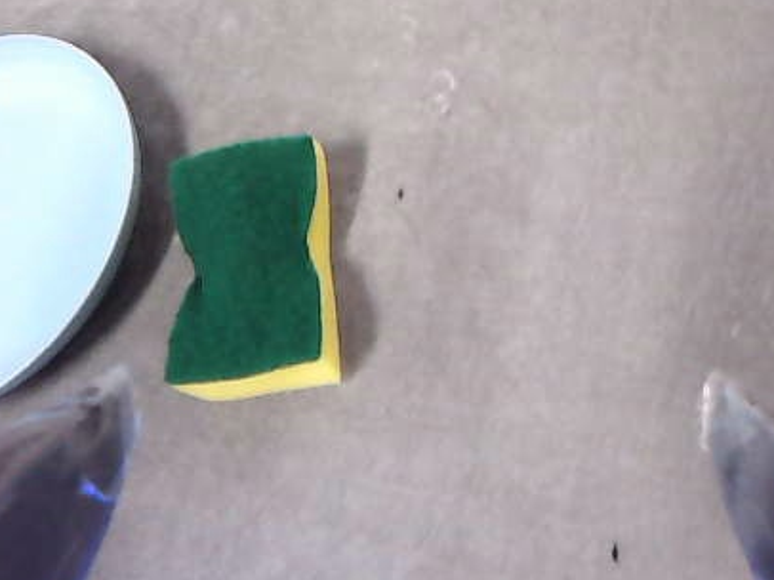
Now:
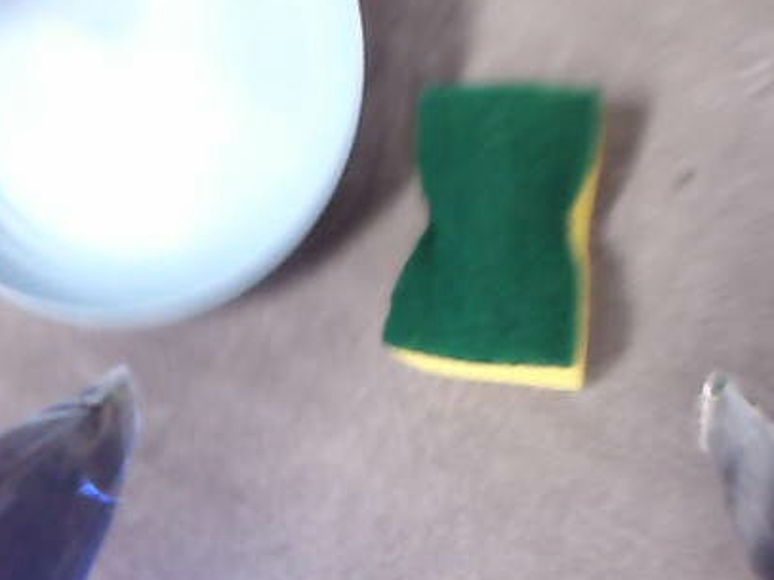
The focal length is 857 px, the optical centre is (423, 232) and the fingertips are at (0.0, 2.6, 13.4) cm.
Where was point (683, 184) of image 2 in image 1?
[399, 198]
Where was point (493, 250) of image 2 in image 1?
[245, 281]
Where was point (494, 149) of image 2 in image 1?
[236, 197]
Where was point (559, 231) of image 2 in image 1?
[296, 252]
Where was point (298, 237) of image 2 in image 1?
[94, 306]
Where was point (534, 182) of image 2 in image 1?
[271, 216]
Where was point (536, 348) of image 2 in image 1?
[287, 350]
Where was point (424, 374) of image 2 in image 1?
[215, 405]
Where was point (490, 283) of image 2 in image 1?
[246, 308]
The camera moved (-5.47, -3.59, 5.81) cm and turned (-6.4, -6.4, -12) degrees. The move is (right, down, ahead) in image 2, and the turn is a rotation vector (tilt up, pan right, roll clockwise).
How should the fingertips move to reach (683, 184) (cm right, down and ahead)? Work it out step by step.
In image 1: (399, 198)
Lens distortion: small
Without the rotation = (399, 198) rotated by (6.4, 6.4, 12) degrees = (512, 107)
Parallax in x = 512 − 683 = -171 px
Pixels from centre = 512 − 423 = 89 px
Depth = (focal length × move right − pixels from centre × move ahead) / parallax = (857 × (-5.47) − 89 × 5.81) / (-171) = (-4687.79 − 517.09) / (-171) = -5204.88 / (-171) = 30.4 cm
Right of the camera = (x − centre x) × depth / focal length = (683 − 423) × 30.4 / 857 = 9.2 cm
Down from the camera = (y − centre y) × depth / focal length = (184 − 232) × 30.4 / 857 = -1.7 cm
Offset = (right, down, depth) − fingertips = (9.2, -1.7, 30.4) − (0.0, 2.6, 13.4) = (9.2, -4.3, 17.0) cm
Would closing now pinch that exact spot? no
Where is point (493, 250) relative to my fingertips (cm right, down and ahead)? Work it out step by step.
In image 1: (245, 281)
Lens distortion: small
Without the rotation = (245, 281) rotated by (6.4, 6.4, 12) degrees = (346, 158)
Parallax in x = 346 − 493 = -147 px
Pixels from centre = 346 − 423 = -77 px
Depth = (focal length × move right − pixels from centre × move ahead) / parallax = (857 × (-5.47) − (-77) × 5.81) / (-147) = (-4687.79 − (-447.37)) / (-147) = -4240.42 / (-147) = 28.8 cm
Right of the camera = (x − centre x) × depth / focal length = (493 − 423) × 28.8 / 857 = 2.4 cm
Down from the camera = (y − centre y) × depth / focal length = (250 − 232) × 28.8 / 857 = 0.6 cm
Offset = (right, down, depth) − fingertips = (2.4, 0.6, 28.8) − (0.0, 2.6, 13.4) = (2.4, -2.0, 15.4) cm
Would closing now pinch that exact spot? no
